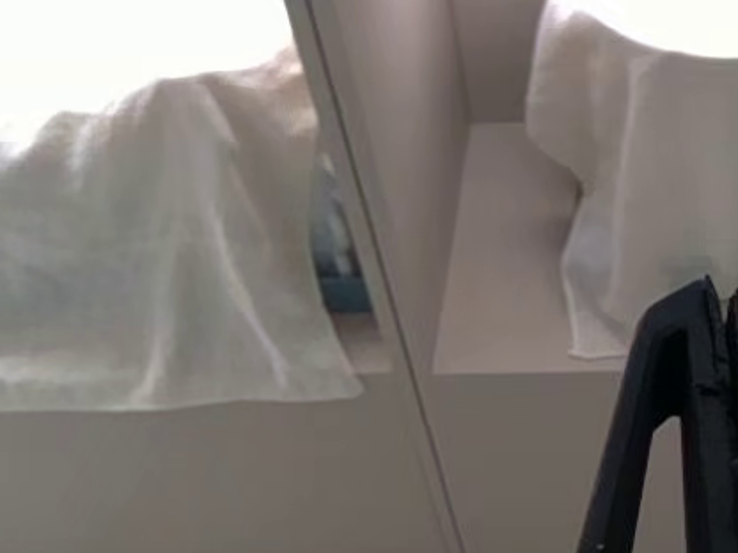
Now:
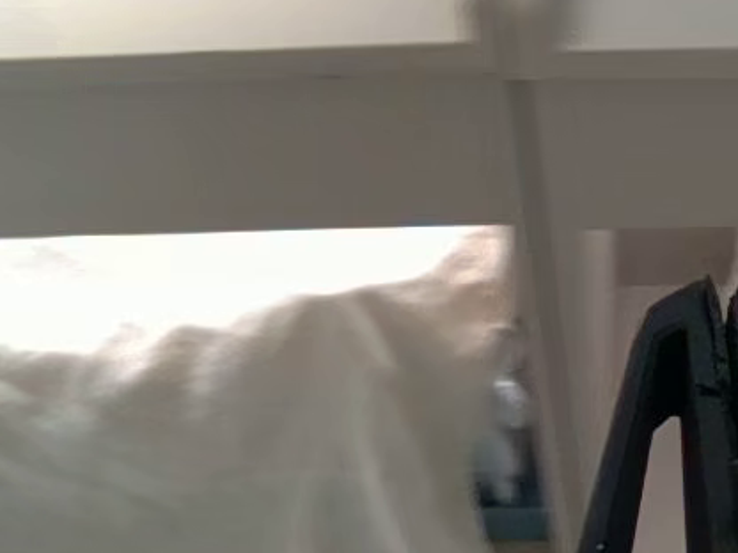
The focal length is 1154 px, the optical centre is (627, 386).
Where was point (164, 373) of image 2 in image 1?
[46, 151]
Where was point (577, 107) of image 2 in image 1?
out of view
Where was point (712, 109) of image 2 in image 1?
out of view
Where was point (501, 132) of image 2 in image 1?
out of view
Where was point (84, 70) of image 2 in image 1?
out of view
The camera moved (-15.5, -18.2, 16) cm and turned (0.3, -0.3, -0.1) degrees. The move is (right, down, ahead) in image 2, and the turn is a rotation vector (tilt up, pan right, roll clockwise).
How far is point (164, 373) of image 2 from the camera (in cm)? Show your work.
Match in image 1: (46, 151)
Lens distortion: small
Without the rotation = (46, 151) rotated by (-0.3, 0.3, 0.1) degrees = (55, 157)
Disparity in y = 157 − 373 = -216 px
Pixels from centre = 157 − 386 = -229 px
Depth = (focal length × move down − pixels from centre × move ahead) / disparity = (1154 × (-18.2) − (-229) × 16) / (-216) = (-21002.8 − (-3664)) / (-216) = -17338.8 / (-216) = 80.3 cm
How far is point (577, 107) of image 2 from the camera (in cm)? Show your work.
Match in image 1: out of view, so can't triangulate
Depth ≈ 47.8 cm
